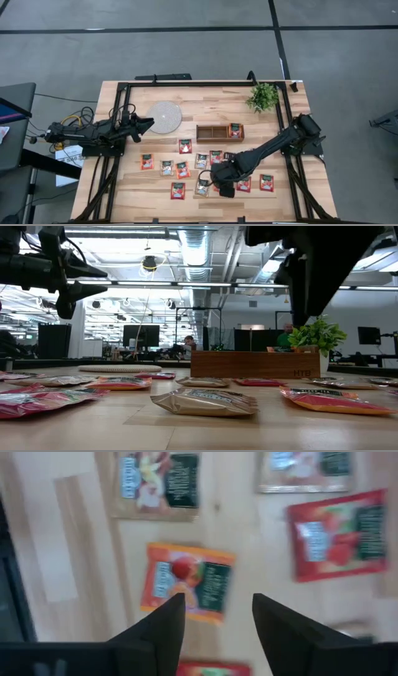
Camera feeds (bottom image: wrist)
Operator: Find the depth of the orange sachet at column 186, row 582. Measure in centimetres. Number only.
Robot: 17.9
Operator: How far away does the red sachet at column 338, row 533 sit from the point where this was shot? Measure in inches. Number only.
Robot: 6.3
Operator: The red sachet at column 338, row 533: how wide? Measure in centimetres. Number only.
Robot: 7.3
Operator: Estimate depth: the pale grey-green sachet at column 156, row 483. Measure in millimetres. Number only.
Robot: 170
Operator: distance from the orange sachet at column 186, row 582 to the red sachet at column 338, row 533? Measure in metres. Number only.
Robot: 0.131
